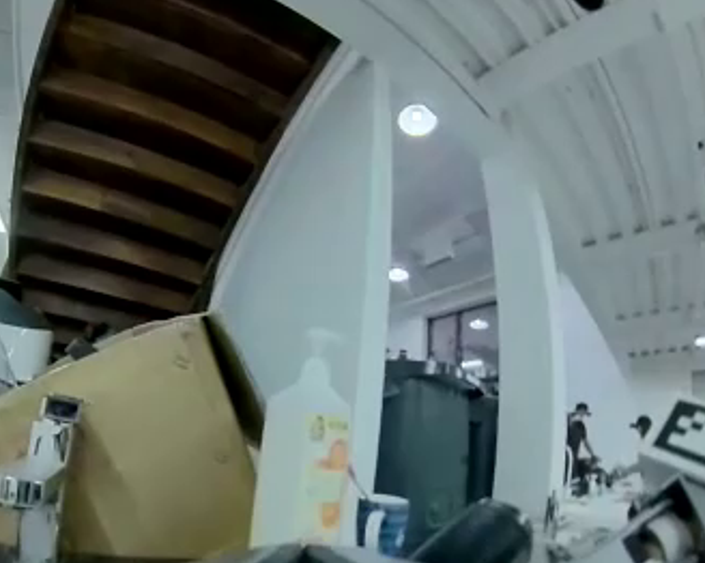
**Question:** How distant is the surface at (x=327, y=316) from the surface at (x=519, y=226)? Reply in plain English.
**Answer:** Best guess: 1.20 m.

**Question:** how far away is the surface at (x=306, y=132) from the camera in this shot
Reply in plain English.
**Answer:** 1.92 m, roughly.

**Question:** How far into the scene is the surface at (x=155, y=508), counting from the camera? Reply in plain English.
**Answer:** Somewhere near 0.25 m.

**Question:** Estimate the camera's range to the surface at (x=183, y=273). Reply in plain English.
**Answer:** Depth: 2.01 m.

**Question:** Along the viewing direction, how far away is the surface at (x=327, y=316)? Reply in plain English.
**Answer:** About 1.04 m from the camera.

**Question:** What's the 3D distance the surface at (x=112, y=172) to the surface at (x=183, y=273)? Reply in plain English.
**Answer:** Somewhere around 0.77 m.

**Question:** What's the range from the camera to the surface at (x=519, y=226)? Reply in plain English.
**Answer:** Its depth is about 1.68 m.

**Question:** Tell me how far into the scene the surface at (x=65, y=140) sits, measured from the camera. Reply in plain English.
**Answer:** Its depth is about 1.33 m.

